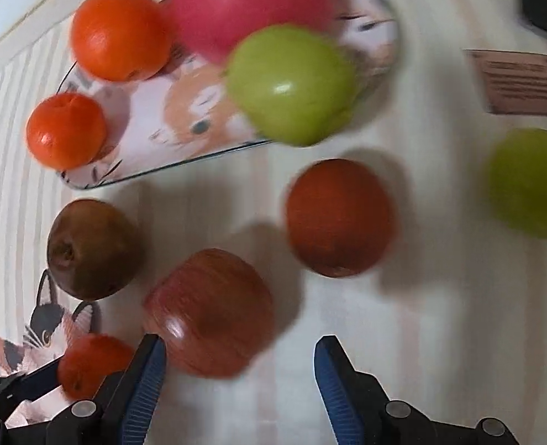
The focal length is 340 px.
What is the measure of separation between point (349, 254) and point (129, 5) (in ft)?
0.66

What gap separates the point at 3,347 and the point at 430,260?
0.40 m

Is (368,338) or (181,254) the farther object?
(181,254)

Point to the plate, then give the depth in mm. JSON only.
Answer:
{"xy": [379, 28], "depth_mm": 173}

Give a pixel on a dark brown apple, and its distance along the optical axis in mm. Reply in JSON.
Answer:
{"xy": [93, 250], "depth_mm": 175}

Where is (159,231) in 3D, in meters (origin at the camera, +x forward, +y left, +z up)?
(0.222, 0.076, -0.005)

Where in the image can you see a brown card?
(522, 80)

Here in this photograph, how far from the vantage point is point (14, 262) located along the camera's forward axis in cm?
27.7

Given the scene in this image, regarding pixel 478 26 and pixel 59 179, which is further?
pixel 59 179

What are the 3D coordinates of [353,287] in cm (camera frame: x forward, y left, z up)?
(17.9, -4.3, -3.4)

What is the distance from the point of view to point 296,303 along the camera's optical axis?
18.7 cm

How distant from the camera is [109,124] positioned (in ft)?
0.80

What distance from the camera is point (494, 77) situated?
0.17 metres

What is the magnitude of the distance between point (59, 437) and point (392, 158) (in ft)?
0.63

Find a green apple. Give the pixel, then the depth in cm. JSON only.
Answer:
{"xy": [289, 83], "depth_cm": 12.7}

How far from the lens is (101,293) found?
18.7 centimetres

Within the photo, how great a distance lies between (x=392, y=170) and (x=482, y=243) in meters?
0.06

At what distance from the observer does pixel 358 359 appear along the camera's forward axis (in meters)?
0.17

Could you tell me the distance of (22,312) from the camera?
0.26 meters

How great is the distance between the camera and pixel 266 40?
0.429ft

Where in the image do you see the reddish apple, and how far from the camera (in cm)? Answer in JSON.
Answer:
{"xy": [210, 311], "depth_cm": 14.8}

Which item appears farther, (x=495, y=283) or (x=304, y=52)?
(x=495, y=283)
